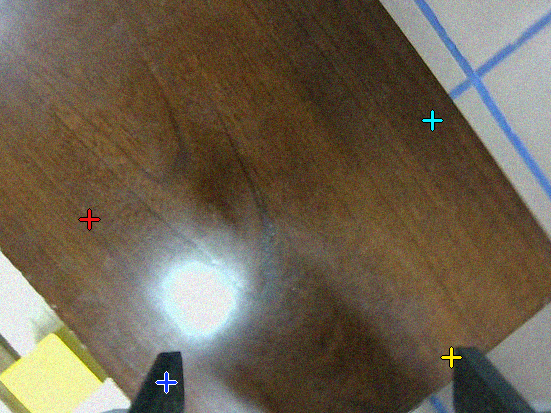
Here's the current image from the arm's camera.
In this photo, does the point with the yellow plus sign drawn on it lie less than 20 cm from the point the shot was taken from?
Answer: no
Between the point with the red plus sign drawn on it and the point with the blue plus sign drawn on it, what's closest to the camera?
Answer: point with the blue plus sign drawn on it
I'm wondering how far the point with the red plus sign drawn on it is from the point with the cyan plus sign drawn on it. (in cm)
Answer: 23.5
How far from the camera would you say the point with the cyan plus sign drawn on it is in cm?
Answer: 30.3
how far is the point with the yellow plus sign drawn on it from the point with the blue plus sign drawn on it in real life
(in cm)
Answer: 23.7
